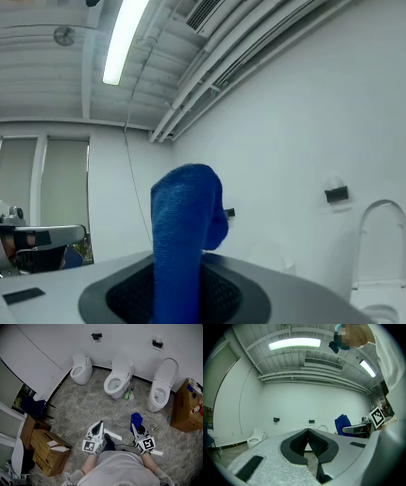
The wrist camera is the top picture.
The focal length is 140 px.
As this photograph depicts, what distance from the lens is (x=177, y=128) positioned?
108.43 inches

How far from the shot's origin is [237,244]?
4.970 ft

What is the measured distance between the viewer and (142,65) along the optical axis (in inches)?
59.28

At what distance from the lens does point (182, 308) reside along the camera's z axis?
0.185ft

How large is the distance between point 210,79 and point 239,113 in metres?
0.502

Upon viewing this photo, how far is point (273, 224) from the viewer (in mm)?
1251

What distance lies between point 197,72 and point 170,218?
1.705 m

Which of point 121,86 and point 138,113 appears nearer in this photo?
point 121,86

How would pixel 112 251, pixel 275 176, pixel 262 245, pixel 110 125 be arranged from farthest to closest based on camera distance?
pixel 110 125 > pixel 112 251 > pixel 275 176 > pixel 262 245

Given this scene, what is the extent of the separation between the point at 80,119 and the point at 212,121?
78.36 inches

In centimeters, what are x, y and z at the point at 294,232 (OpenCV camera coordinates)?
(83.5, 58.3, 108.6)

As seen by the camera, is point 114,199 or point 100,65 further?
point 114,199

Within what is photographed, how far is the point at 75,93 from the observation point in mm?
1454

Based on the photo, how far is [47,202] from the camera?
4.034 feet

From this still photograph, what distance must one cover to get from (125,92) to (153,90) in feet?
1.354

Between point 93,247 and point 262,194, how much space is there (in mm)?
2247

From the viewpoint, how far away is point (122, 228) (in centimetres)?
173.3

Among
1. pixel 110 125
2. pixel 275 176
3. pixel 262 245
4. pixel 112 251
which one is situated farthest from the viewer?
pixel 110 125

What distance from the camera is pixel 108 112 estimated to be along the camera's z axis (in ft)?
6.551

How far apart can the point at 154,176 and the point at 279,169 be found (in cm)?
189.0

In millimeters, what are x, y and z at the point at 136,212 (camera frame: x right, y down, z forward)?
(-1024, 778, 1954)

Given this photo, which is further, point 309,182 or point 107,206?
point 107,206

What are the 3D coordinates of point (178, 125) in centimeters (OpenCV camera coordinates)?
(-45.2, -71.3, 273.2)
